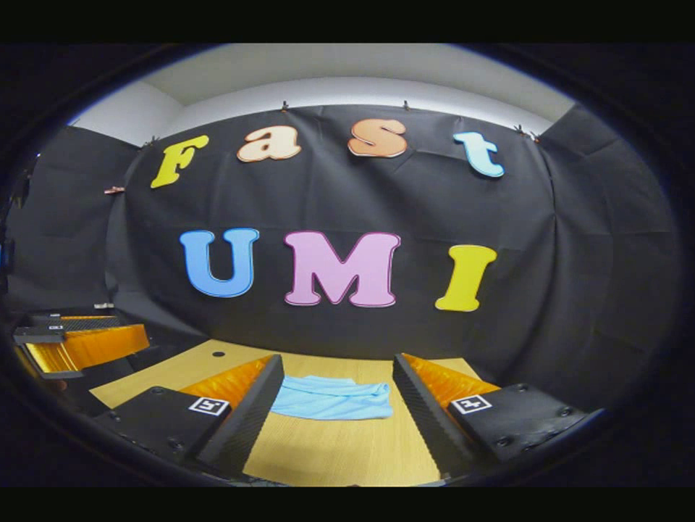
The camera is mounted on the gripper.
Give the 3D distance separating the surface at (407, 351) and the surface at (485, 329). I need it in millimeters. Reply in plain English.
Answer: Straight-line distance, the surface at (407, 351) to the surface at (485, 329): 318 mm.
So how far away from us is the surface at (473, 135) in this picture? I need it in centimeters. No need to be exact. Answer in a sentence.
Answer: From the lens, the surface at (473, 135) is about 64 cm away.
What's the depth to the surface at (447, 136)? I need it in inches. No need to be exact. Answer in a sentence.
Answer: From the viewpoint of this photo, the surface at (447, 136) is 25 in away.
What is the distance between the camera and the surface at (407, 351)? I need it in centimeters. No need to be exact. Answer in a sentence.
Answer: The camera is separated from the surface at (407, 351) by 77 cm.
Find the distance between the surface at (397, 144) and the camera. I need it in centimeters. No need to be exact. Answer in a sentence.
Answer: The camera is separated from the surface at (397, 144) by 67 cm.
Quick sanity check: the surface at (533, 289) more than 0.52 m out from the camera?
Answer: yes
